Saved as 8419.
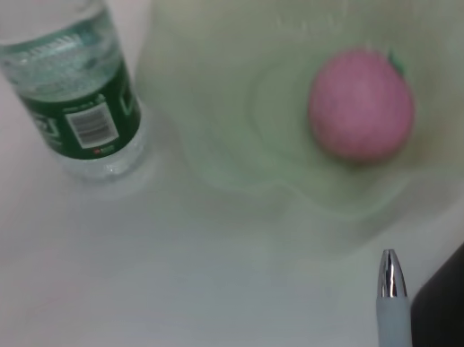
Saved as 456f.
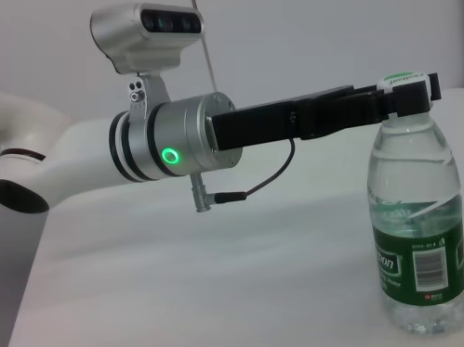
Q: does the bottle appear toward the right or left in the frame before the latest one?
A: Left
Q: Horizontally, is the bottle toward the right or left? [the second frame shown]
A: Right
